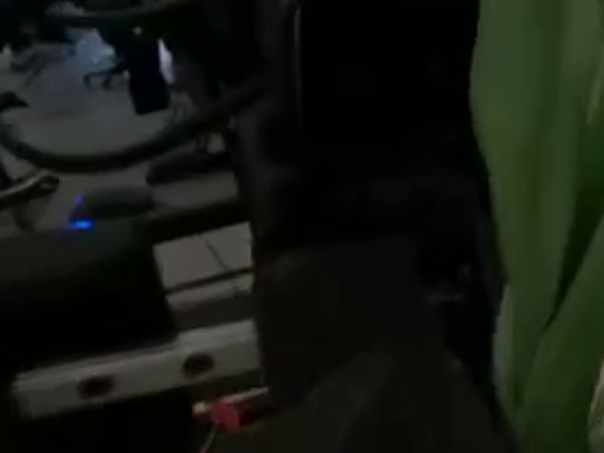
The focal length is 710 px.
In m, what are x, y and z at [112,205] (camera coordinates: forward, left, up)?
(1.105, 0.266, 0.028)

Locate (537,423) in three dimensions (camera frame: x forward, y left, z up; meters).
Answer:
(0.095, -0.033, -0.028)

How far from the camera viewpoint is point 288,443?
7.4 centimetres

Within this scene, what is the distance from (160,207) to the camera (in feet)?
3.546

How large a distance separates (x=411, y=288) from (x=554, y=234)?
42mm

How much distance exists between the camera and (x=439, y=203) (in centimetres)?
14.8

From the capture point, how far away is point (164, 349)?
151mm

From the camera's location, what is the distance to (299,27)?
0.134m

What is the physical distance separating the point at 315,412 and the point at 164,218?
993 millimetres

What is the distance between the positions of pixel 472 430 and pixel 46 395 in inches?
3.44

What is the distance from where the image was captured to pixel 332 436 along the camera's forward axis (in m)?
0.074

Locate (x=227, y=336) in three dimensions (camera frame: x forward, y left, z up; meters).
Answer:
(0.148, 0.014, -0.022)

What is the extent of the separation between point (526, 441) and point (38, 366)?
97 mm

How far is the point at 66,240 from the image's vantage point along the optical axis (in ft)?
0.483

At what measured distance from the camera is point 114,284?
144mm

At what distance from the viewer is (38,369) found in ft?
0.487
